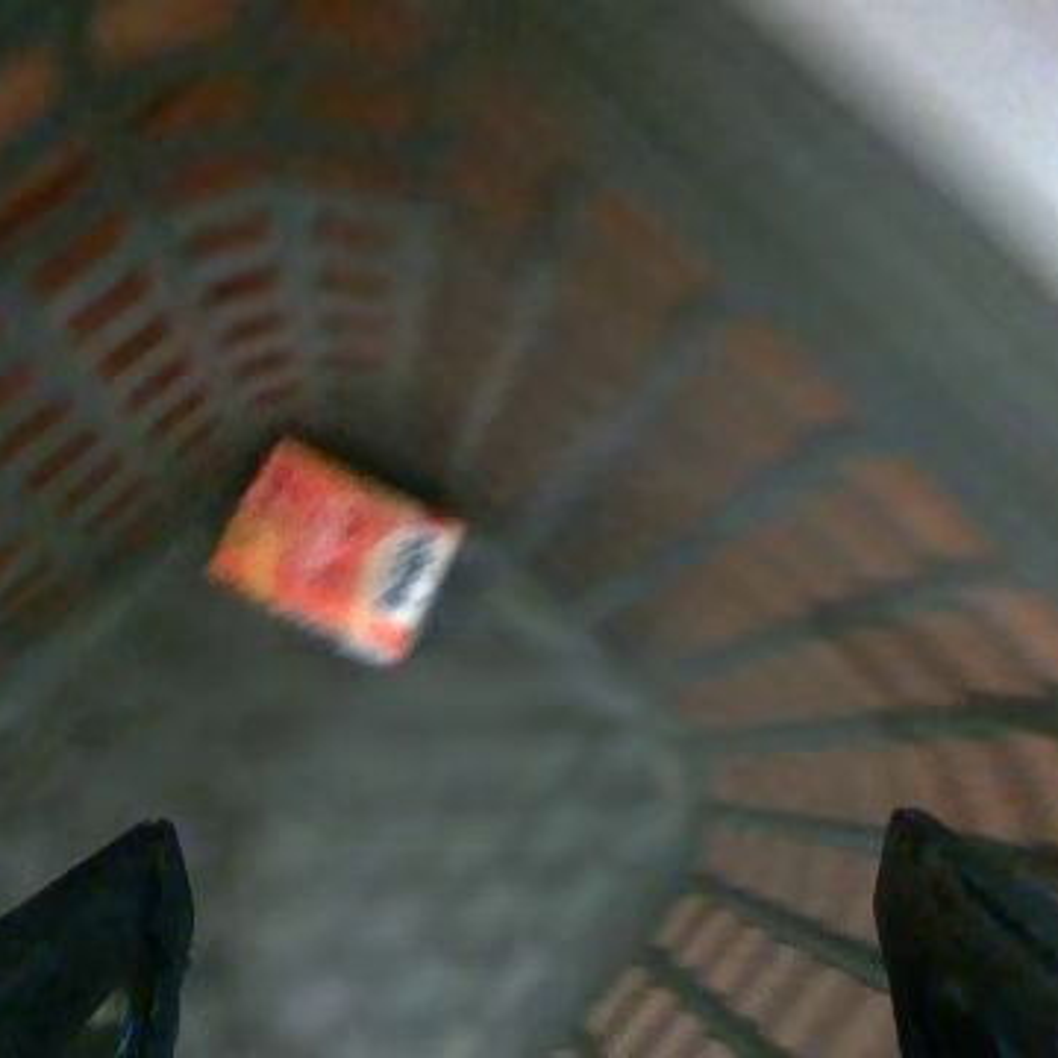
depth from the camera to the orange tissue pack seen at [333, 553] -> 0.334 metres.
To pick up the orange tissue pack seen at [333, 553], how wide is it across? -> 0.075 metres.
